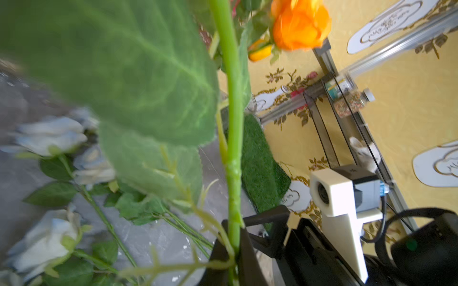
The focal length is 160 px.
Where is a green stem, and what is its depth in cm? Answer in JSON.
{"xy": [86, 195], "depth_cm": 27.4}
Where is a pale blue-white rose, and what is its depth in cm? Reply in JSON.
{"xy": [40, 251], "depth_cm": 19.2}
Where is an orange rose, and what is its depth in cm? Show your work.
Pixel: (303, 20)
Edge pixels: (273, 25), (331, 25)
Size in pixels = 331 − 273 = 58 px
Actual size ≈ 6.3 cm
Distance from the camera = focal length × actual size / size in pixels = 160 × 6.3 / 58 = 17.4 cm
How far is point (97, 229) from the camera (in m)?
0.27
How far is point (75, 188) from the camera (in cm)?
26.4
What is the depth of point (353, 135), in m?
0.58
